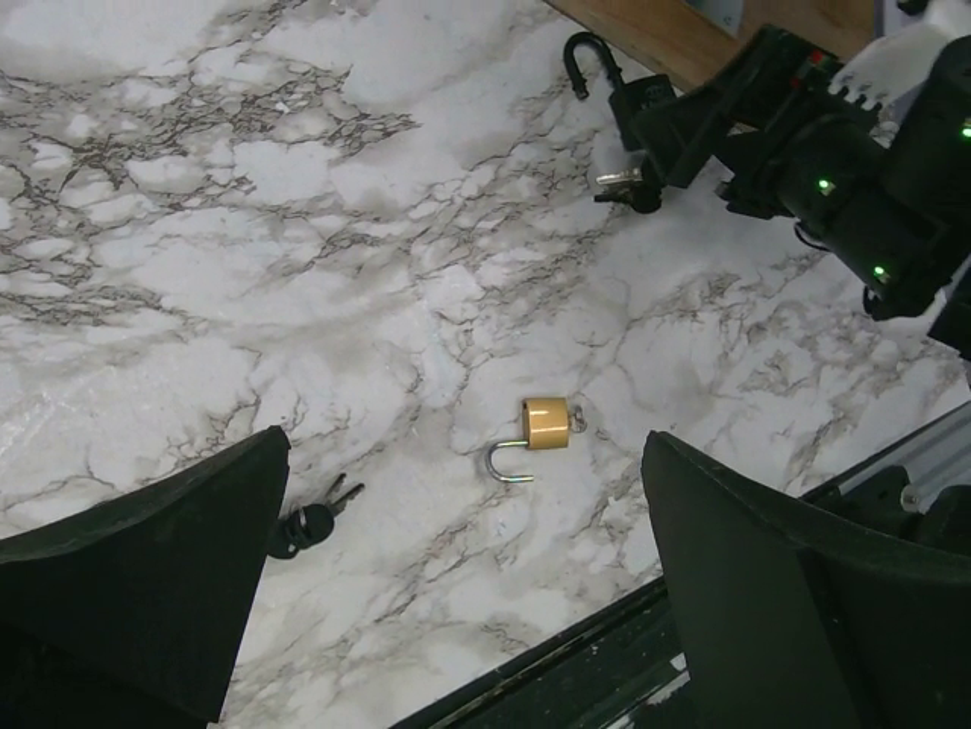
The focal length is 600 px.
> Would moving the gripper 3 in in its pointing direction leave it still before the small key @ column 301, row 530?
no
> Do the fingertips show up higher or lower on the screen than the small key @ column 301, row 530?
higher
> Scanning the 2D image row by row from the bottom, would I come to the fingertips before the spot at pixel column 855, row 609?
no
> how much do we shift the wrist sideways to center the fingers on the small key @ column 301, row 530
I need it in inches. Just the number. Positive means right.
-4.0
